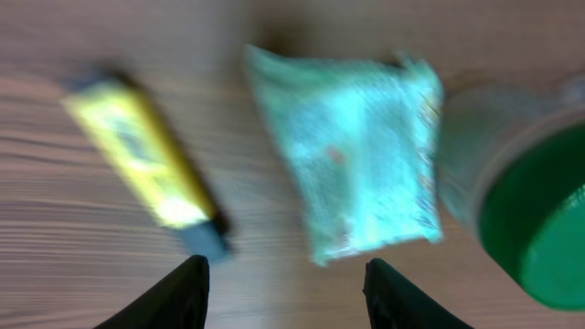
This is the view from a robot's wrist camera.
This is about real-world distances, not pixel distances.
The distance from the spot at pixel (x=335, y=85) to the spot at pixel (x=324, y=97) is 0.6 cm.
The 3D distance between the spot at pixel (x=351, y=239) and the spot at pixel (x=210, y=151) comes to 9.2 cm.
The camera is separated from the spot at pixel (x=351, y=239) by 16.7 cm.
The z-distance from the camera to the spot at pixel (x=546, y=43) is 14.1 cm.
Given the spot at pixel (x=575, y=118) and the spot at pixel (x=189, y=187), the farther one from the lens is the spot at pixel (x=189, y=187).
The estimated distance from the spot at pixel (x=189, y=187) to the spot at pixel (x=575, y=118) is 15.8 cm.
